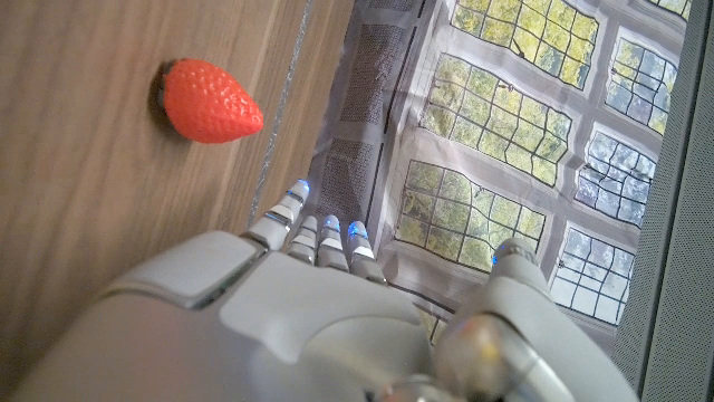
Estimate the distance between the camera and the little red strawberry toy near [209, 101]. Answer in centimeters. Roughly is fine. Just the number.
13
Can you tell me which is farther away, the spot at pixel [162, 102] or the spot at pixel [459, 68]?
spot at pixel [459, 68]
Next, the distance between the little red strawberry toy near [209, 101] and the spot at pixel [604, 298]. Answer in centimeters. Roughly is fine. Just the number.
84
Give the 3D distance separating the spot at pixel [359, 70] and the spot at pixel [459, 68]. Answer in centimeters. Roughly is fine. Just the number.
21
How far from the camera would you say the spot at pixel [446, 161] is? Answer in centimeters. Roughly is fine. Just the number.
51
Measure the straight-line distance from the spot at pixel [162, 102] to the spot at pixel [431, 73]. Answer in centimeters. Roughly is fine. Just the number.
52
which is nearer, the spot at pixel [431, 73] or the spot at pixel [619, 180]
spot at pixel [431, 73]
Along the viewing direction, how far away is the spot at pixel [604, 298]? Answer in centimeters. Roughly is fine. Just the number.
59
